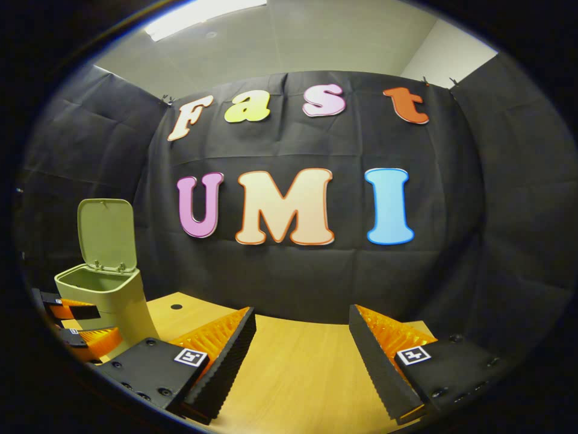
Distance of the point at [324, 165] from the lens?
=> Roughly 0.699 m
please estimate depth for the point at [179, 227]
=> Roughly 0.807 m
Guess how far the point at [227, 108] is from the lens.
=> Roughly 0.862 m
How far does the point at [347, 307] lie from the point of view of this shot?
=> Roughly 0.616 m
Looking at this photo, what's the depth of the point at [232, 135]?
=> Roughly 0.824 m
Depth estimate for the point at [326, 266], please.
=> Roughly 0.644 m
